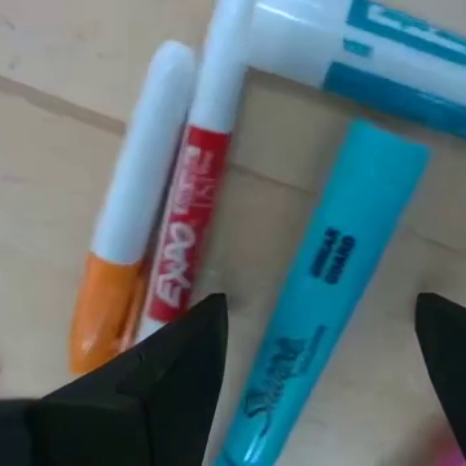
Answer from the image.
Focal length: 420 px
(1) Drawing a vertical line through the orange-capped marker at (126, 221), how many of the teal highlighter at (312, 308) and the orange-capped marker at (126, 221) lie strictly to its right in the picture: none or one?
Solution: One
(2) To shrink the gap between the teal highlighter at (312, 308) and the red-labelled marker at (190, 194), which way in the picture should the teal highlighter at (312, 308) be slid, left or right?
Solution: Left
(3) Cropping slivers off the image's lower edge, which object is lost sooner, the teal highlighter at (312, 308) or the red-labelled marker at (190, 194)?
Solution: The teal highlighter
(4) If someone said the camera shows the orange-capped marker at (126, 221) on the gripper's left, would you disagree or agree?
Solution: Agree
